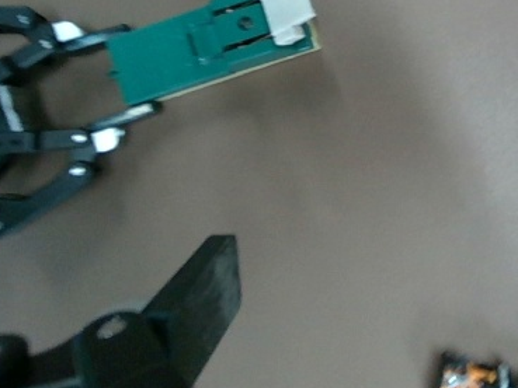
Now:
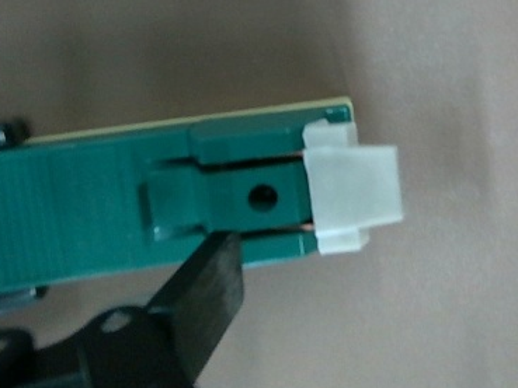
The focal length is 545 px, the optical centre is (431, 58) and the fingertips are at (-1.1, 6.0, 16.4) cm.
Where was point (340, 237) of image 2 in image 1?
[284, 32]
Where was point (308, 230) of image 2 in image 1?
[272, 36]
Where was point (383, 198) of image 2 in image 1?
[301, 5]
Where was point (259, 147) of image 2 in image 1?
out of view
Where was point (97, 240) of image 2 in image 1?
[174, 68]
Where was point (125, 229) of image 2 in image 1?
[186, 61]
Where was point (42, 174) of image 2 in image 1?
[142, 40]
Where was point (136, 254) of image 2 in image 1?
[194, 73]
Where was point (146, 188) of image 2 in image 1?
[192, 38]
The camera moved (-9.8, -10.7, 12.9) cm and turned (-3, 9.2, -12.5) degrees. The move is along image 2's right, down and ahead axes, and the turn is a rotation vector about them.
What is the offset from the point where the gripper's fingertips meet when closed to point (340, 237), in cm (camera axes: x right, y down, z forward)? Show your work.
Match in image 1: (284, 32)
Lens distortion: small
With the camera's turn undone = (284, 32) rotated by (3, -9.2, 12.5) degrees = (198, -42)
Parallax in y = -42 - 237 = -279 px
Pixels from centre = -42 - 58 = -100 px
Depth = (focal length * move down - pixels from centre * move ahead) / parallax = (545 * (-10.7) - (-100) * 12.9) / (-279) = (-5831.5 - (-1290)) / (-279) = -4541.5 / (-279) = 16.3 cm
Right of the camera = (x - centre x) * depth / focal length = (340 - 431) * 16.3 / 545 = -2.7 cm
Down from the camera = (y - centre y) * depth / focal length = (237 - 58) * 16.3 / 545 = 5.4 cm
From the fingertips = (right, down, depth) - fingertips = (-2.7, 5.4, 16.3) - (-1.1, 6.0, 16.4) = (-1.6, -0.6, -0.1) cm
Is that point where the fingertips would close? yes
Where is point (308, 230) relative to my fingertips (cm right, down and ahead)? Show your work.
Match in image 1: (272, 36)
Lens distortion: small
With the camera's turn undone = (272, 36) rotated by (3, -9.2, 12.5) degrees = (184, -41)
Parallax in y = -41 - 230 = -271 px
Pixels from centre = -41 - 58 = -99 px
Depth = (focal length * move down - pixels from centre * move ahead) / parallax = (545 * (-10.7) - (-99) * 12.9) / (-271) = (-5831.5 - (-1277.1)) / (-271) = -4554.4 / (-271) = 16.8 cm
Right of the camera = (x - centre x) * depth / focal length = (308 - 431) * 16.8 / 545 = -3.8 cm
Down from the camera = (y - centre y) * depth / focal length = (230 - 58) * 16.8 / 545 = 5.3 cm
From the fingertips = (right, down, depth) - fingertips = (-3.8, 5.3, 16.8) - (-1.1, 6.0, 16.4) = (-2.7, -0.7, 0.4) cm
Is that point where the fingertips would close? maybe
